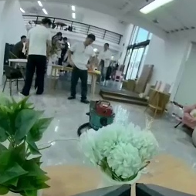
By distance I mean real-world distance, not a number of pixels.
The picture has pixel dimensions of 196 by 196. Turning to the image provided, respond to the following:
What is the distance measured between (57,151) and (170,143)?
1.65 meters

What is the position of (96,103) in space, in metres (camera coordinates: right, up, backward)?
(-0.017, -0.065, -1.588)

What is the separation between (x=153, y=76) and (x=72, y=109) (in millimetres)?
3266

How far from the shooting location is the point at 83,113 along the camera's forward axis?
87.91 inches

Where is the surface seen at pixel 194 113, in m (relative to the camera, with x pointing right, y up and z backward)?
(1.988, -0.244, -1.873)

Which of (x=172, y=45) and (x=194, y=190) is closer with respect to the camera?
(x=194, y=190)

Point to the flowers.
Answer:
[118,149]

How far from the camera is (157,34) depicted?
366.0cm

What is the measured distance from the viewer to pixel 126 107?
3097 millimetres

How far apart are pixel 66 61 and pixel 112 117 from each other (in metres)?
2.38

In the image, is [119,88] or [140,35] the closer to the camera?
[119,88]

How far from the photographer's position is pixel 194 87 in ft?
8.39

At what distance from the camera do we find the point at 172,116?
274.5 cm

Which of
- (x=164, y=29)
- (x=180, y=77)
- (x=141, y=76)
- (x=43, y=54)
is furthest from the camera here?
(x=141, y=76)

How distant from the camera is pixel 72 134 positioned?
4.882 feet

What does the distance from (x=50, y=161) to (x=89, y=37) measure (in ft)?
7.97

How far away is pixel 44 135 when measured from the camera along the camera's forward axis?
138.7cm

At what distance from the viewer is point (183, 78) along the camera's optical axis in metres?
2.94
